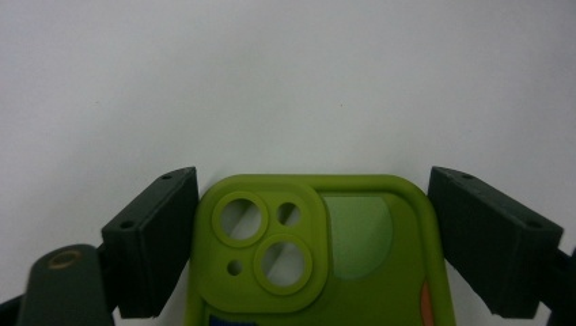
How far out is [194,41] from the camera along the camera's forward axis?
0.13 meters

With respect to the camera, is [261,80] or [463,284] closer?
[463,284]

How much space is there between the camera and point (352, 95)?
0.399ft

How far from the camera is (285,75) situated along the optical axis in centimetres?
12.5

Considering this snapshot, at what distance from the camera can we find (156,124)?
117mm

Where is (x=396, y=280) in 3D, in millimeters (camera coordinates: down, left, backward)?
(31, -28, -77)

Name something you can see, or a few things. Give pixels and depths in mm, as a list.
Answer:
- green phone case (318,257): 78 mm

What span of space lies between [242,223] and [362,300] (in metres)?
0.04

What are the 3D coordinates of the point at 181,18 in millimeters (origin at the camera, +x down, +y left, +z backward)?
(-67, 49, -136)

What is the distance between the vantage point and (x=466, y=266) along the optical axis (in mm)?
71

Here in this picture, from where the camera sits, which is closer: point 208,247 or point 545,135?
point 208,247

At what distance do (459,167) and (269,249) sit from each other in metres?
0.08

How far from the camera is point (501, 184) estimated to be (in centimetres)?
10.9

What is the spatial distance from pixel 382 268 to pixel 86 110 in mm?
124

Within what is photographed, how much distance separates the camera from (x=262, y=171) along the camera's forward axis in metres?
0.11

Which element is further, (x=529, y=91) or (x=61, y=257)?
(x=529, y=91)

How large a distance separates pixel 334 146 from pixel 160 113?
7.0 centimetres

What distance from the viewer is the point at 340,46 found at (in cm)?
13.1
